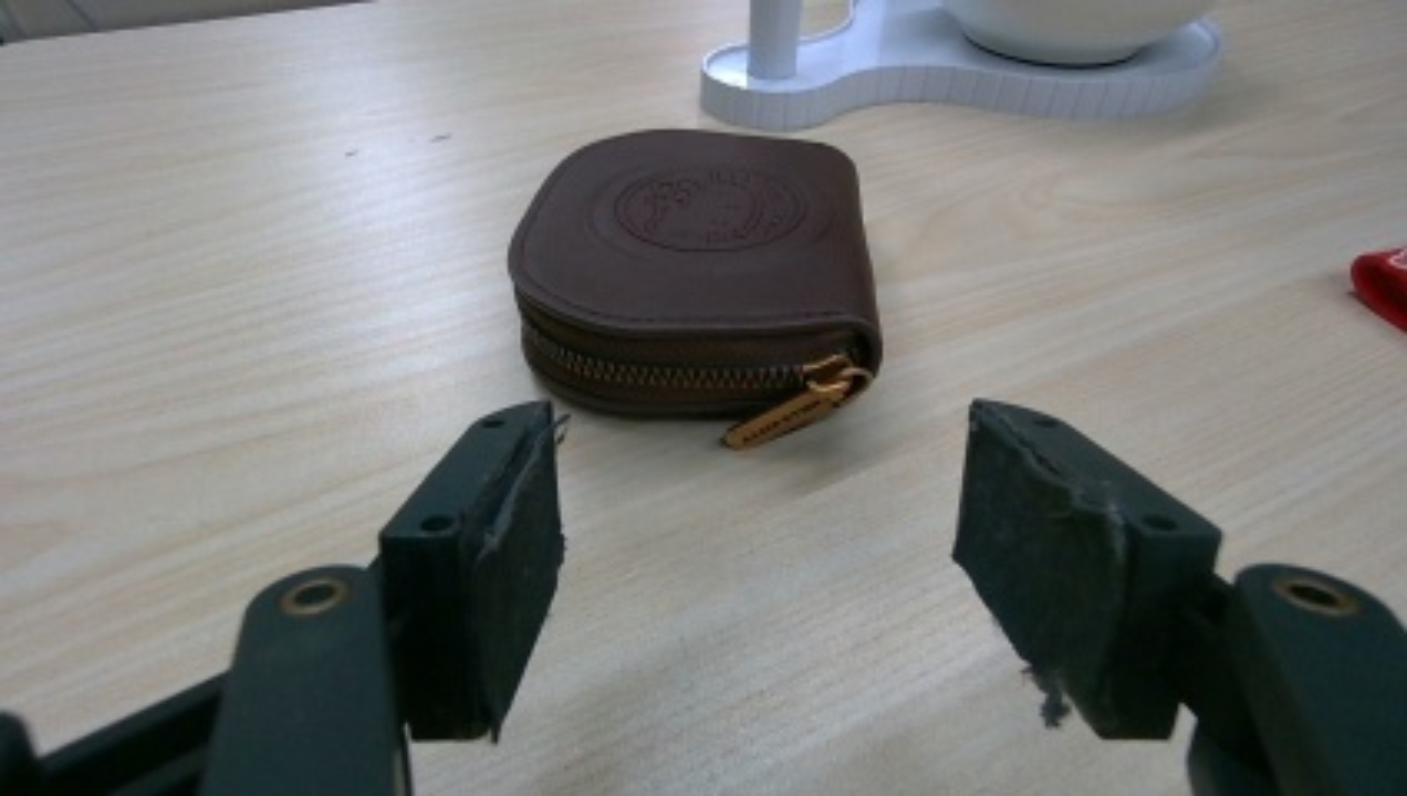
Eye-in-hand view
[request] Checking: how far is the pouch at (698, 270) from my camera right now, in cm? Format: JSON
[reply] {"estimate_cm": 16.3}
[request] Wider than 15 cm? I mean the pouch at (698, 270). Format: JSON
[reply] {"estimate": false}
